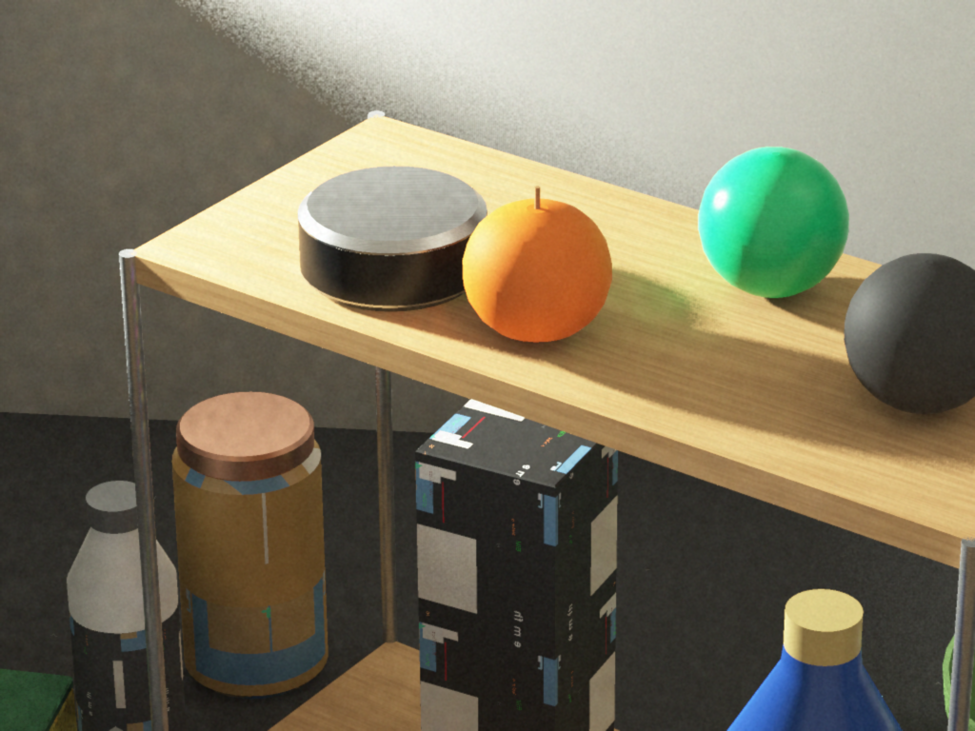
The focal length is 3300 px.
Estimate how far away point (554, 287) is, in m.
1.402
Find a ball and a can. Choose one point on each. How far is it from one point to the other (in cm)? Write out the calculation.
Ball: pixel (915, 333), depth ≈ 133.9 cm
Can: pixel (388, 237), depth ≈ 145.0 cm
Difference across the image ≈ 22.1 cm
Depth difference = 145.0 − 133.9 = 11.1 cm
Total distance = √(difference across the image² + depth difference²) = √(22.1² + 11.1²) = 24.7 cm
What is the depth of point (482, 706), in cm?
161.6
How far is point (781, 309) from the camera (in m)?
1.462
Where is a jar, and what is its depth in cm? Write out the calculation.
Pixel: (250, 544)
Edge pixels: (244, 392), (255, 698)
Size in the image = √((255 − 244)² + (698 − 392)²) = 306 px
Actual size ≈ 16.4 cm
Distance from the camera = focal length × actual size / size in the image = 3300 × 16.4 / 306 = 176.9 cm
